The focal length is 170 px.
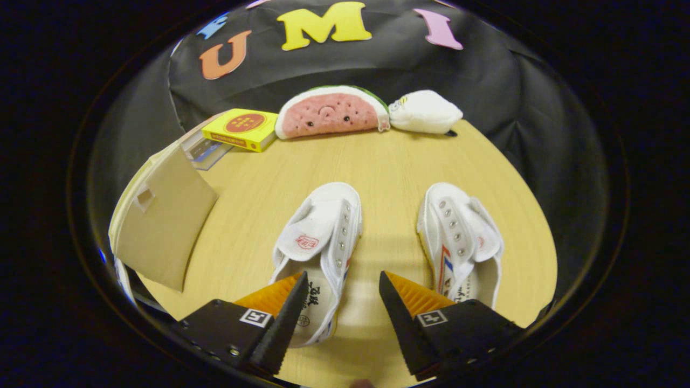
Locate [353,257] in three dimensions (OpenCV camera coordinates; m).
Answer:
(0.004, 0.081, 0.192)

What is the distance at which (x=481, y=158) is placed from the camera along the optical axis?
0.33 m

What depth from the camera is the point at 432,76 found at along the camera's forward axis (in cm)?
46.8

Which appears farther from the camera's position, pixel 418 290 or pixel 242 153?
pixel 242 153

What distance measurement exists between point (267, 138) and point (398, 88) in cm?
53.2

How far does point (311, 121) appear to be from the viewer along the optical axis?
38.0cm

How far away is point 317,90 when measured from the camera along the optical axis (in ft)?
1.15

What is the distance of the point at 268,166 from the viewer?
35.2cm

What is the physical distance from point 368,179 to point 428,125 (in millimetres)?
247

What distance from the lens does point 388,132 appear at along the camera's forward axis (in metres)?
0.44

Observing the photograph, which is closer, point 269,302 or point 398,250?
point 269,302

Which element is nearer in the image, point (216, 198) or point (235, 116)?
point (216, 198)

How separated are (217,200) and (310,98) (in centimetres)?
34.3

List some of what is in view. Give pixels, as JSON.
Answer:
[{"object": "black cloth booth", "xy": [485, 81]}]

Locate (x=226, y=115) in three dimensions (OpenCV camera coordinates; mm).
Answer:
(-443, -332, 429)

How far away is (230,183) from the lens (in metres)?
0.32

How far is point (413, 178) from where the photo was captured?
28.7 cm

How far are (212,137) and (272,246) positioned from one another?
46.3 cm
